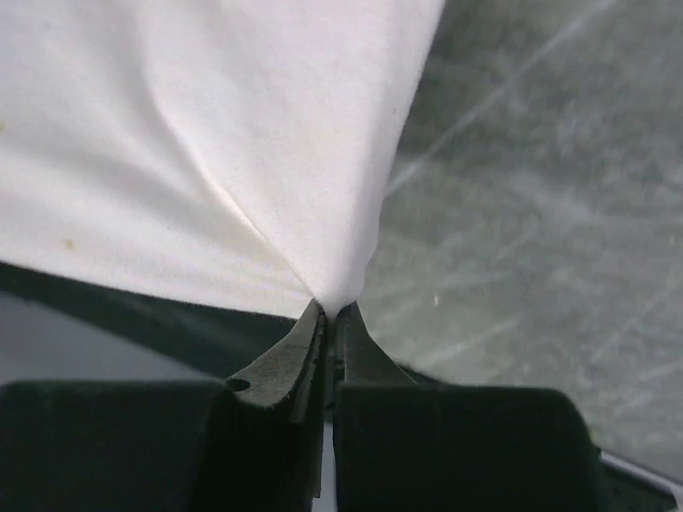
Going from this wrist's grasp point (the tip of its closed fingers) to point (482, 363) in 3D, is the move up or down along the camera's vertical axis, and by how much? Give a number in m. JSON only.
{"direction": "down", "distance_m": 0.063}

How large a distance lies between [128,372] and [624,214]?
45.4cm

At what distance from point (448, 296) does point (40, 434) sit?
0.265 metres

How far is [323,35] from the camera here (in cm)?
17.9

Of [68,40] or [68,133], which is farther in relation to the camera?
[68,133]

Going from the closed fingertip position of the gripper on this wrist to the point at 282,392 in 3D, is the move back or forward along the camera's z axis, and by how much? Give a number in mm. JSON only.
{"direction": "back", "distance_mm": 81}

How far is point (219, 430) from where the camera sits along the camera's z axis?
0.034m

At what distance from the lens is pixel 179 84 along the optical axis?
0.690 feet

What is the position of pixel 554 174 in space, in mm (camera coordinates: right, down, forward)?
(106, -41, 216)

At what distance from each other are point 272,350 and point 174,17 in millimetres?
181

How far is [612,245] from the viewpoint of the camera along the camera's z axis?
0.762 feet

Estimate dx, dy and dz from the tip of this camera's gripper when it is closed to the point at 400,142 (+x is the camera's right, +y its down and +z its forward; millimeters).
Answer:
(33, -78, 76)

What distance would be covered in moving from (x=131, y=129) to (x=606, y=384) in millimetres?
348

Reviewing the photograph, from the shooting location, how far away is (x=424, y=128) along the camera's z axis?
0.218m

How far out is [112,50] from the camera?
21.4 centimetres

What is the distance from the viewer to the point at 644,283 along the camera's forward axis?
0.791 ft

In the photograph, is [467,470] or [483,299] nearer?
[467,470]

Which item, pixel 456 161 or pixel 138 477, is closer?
pixel 138 477

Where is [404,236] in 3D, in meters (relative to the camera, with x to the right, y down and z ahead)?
(0.034, -0.011, 0.260)

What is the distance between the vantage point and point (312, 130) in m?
0.194

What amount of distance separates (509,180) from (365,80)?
0.097 metres

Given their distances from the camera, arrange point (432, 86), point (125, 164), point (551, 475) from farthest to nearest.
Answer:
point (125, 164)
point (432, 86)
point (551, 475)

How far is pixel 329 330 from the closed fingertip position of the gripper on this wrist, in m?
0.036

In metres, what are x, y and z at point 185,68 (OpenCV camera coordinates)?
(-0.082, -0.092, 0.207)

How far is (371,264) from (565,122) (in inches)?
5.43

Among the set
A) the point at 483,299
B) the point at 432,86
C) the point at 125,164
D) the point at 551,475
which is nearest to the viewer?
the point at 551,475

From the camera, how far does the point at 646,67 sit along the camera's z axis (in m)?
0.180
